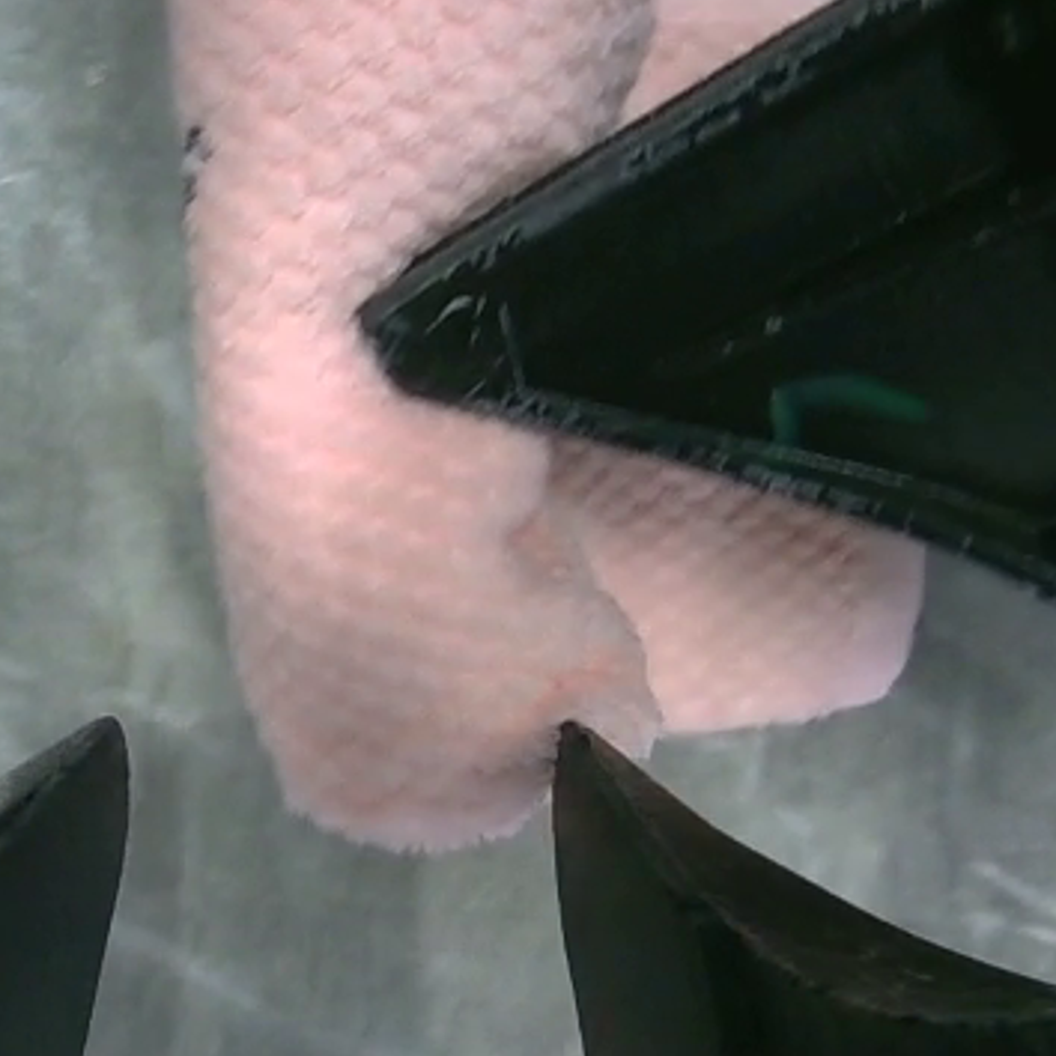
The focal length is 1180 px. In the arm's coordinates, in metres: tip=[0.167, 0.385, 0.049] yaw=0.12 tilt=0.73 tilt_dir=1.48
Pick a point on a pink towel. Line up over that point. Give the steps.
Pink towel: pixel (454, 583)
Going straight down, the gripper lands at: (324, 735)
Offset right in the image: about 0.016 m
Offset up in the image: about 0.022 m
Image right, in the arm's axes = (cos(yaw), sin(yaw)) = (cos(0.12), sin(0.12)) = (0.993, 0.120)
Image up, in the arm's axes = (-sin(yaw), cos(yaw)) = (-0.120, 0.993)
Move = offset right * image right + offset up * image up = 0.016 * (0.993, 0.120) + 0.022 * (-0.120, 0.993) = (0.013, 0.024) m
New position = tip + move = (0.167, 0.385) + (0.013, 0.024) = (0.180, 0.409) m
Length of the move = sqrt(0.013^2 + 0.024^2) = 0.027 m
Already lined up (within 0.02 m)? 0.027 >= 0.02, so no
